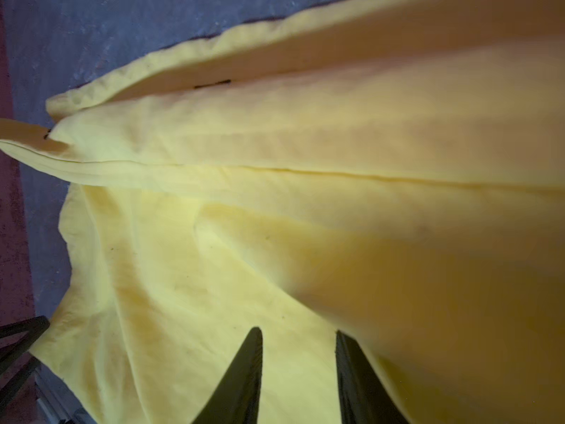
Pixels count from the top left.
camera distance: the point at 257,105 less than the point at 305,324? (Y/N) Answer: Y.
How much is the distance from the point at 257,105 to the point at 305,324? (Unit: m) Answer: Approximately 0.101m.
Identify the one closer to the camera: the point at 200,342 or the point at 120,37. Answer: The point at 200,342.
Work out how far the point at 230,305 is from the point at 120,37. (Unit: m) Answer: Approximately 0.245m.
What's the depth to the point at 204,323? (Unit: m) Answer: Approximately 0.152m.
